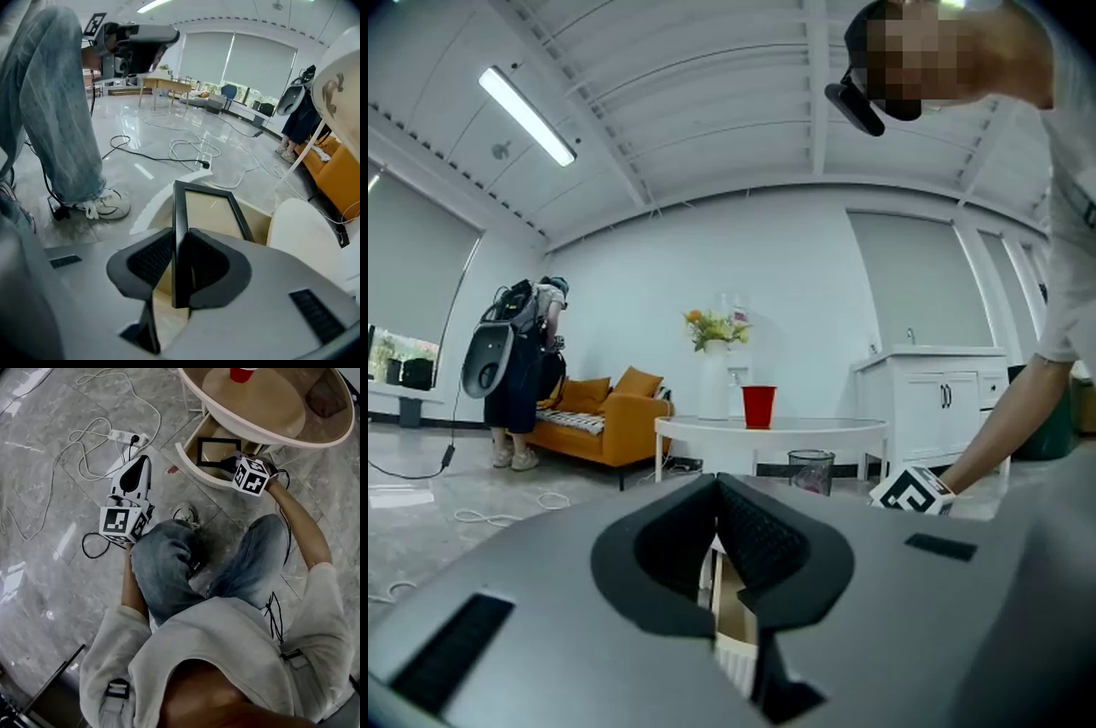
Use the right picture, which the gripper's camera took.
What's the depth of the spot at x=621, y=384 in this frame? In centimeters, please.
165.1 cm
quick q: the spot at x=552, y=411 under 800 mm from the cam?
No
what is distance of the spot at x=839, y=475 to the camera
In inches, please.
54.0 in
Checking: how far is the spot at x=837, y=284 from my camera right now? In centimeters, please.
163.7 cm
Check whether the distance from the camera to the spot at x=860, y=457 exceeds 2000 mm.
No
